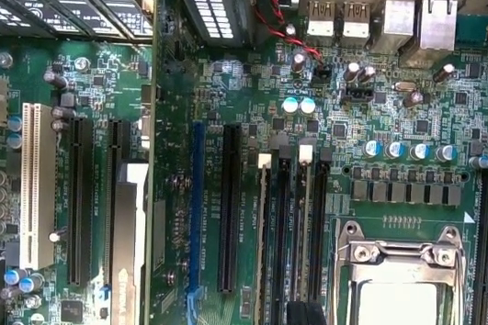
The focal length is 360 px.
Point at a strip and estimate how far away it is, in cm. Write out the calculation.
Position in the image: (232, 136)
Edge pixels: (226, 292), (232, 125)
Apparent span = sqrt((232 - 226)^2 + (292 - 125)^2) = 167 px
Physical span ≈ 9.1 cm
Distance = focal length * physical span / apparent span = 360 * 9.1 / 167 = 19.6 cm
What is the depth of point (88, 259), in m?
0.200
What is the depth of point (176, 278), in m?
0.165
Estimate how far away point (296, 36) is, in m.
0.191
